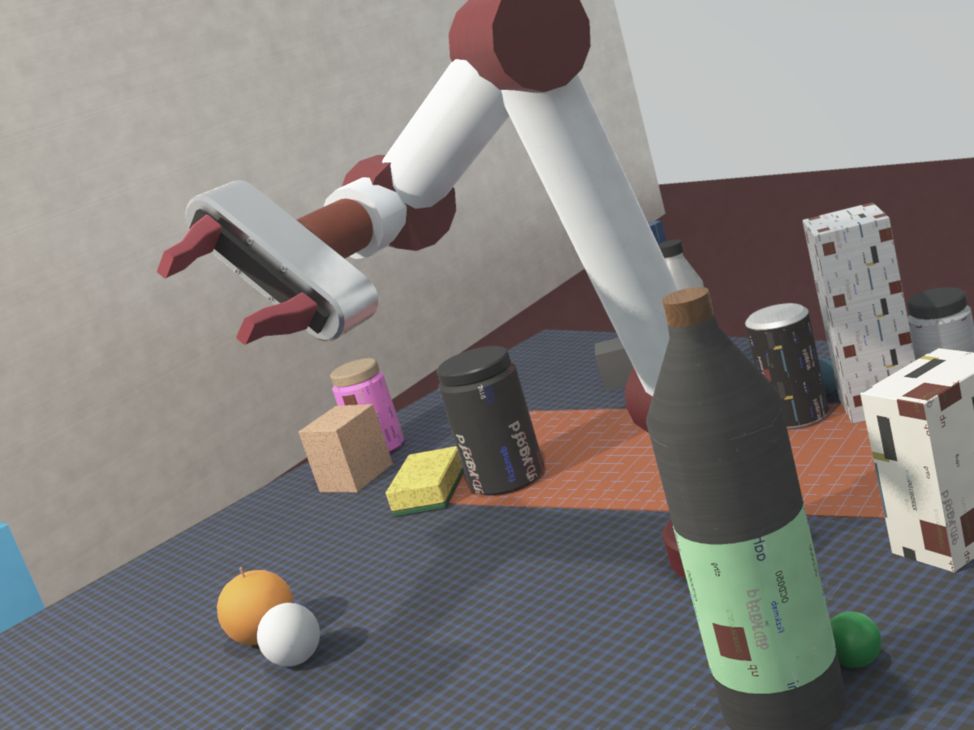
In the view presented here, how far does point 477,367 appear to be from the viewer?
4.211 ft

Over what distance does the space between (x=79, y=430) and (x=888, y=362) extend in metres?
2.91

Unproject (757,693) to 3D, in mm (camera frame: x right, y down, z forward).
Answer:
(182, 221, 802)

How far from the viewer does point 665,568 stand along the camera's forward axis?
3.525 ft

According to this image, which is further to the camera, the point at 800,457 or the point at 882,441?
the point at 800,457

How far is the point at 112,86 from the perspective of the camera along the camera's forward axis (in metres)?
3.74

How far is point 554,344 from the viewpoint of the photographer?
5.899 feet

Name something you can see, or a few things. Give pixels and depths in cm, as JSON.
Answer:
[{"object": "box", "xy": [346, 448], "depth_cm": 144.5}, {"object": "cube", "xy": [613, 363], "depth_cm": 153.6}]

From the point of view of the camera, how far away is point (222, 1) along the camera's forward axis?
4.10 metres

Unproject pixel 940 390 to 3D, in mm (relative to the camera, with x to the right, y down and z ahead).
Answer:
(346, 20, 912)

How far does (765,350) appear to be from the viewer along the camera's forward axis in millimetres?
1248

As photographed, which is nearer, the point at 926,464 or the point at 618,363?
the point at 926,464

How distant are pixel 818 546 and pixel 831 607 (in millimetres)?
101

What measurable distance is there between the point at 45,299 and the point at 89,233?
26.1 cm

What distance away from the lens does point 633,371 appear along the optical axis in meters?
1.04

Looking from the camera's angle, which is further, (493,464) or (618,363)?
(618,363)

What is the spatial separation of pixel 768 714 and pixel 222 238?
51.8 cm

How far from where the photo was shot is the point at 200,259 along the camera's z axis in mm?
3986
